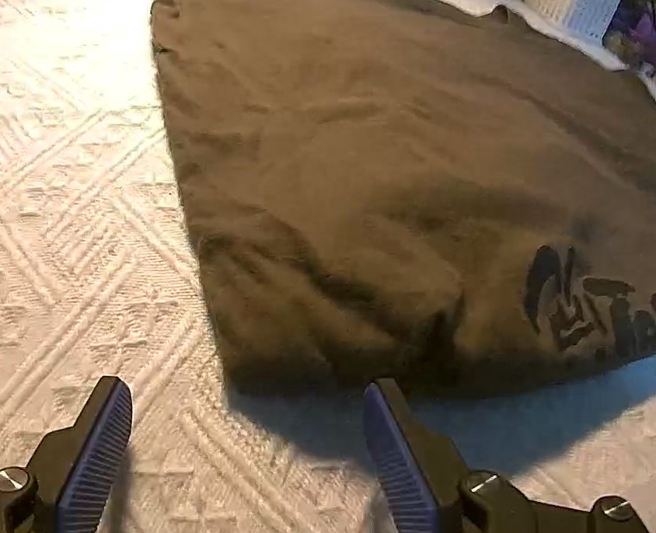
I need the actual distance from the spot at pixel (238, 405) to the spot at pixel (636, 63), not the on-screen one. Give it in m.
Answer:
0.680 m
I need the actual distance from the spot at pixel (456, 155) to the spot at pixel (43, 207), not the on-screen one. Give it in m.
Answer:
0.170 m
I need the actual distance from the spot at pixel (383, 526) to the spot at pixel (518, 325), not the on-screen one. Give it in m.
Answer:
0.072 m
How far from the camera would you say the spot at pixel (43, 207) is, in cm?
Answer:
15.2 cm
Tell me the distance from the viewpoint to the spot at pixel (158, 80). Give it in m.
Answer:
0.212 m
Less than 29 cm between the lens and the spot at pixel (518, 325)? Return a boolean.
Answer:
True
